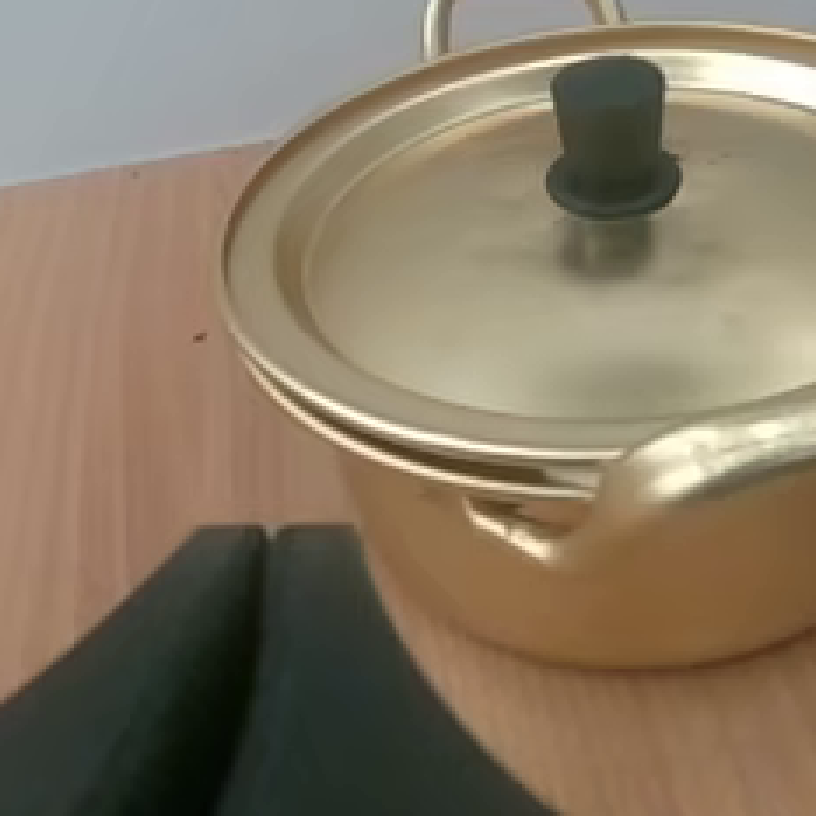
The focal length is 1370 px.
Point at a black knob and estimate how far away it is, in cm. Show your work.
Position in the image: (614, 173)
Endpoints: (614, 57), (614, 218)
Span in the image = 218 - 57 = 161 px
Actual span ≈ 3.2 cm
Distance from the camera = focal length * actual span / span in the image = 1370 * 3.2 / 161 = 27.2 cm
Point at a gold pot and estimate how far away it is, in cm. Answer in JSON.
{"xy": [639, 309], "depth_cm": 25.4}
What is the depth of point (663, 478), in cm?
19.3
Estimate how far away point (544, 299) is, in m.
0.259
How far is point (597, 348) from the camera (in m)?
0.246
